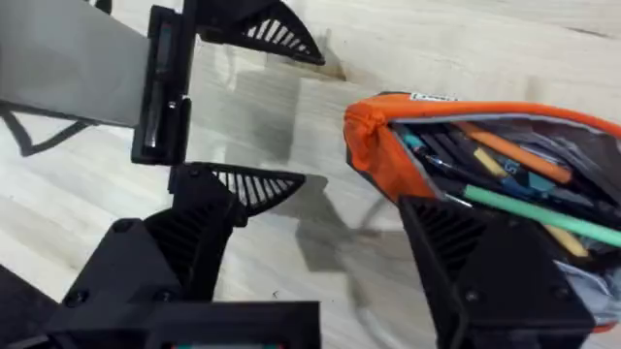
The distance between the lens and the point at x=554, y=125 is 25.6 centimetres.
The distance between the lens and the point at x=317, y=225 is 34.7 centimetres.
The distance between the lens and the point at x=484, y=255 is 12.4 centimetres.
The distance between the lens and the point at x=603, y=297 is 24.0 centimetres.
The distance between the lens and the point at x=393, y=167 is 24.6 centimetres.
